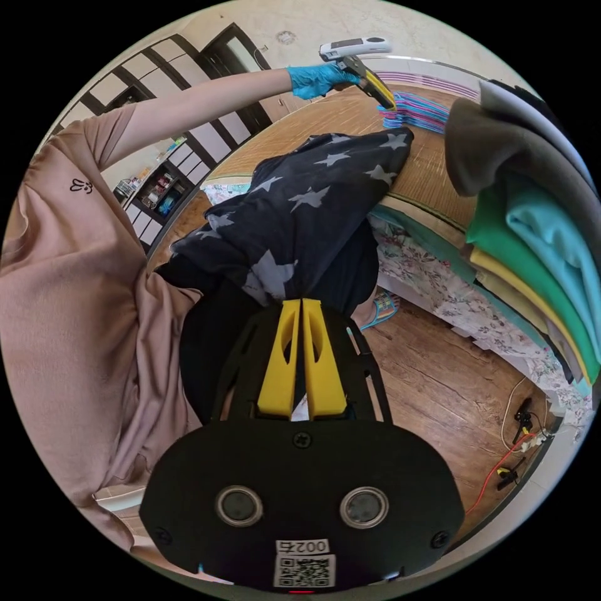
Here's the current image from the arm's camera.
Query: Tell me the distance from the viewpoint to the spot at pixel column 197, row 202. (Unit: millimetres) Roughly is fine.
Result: 2025 millimeters
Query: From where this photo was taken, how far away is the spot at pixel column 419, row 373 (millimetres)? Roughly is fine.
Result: 596 millimeters
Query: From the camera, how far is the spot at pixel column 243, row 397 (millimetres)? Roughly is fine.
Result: 60 millimeters
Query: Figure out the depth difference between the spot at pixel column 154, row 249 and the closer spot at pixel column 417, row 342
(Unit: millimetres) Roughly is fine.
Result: 1496 millimeters
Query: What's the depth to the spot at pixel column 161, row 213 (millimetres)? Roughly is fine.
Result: 2042 millimeters
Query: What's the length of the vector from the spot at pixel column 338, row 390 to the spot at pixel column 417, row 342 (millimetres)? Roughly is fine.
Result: 749 millimeters
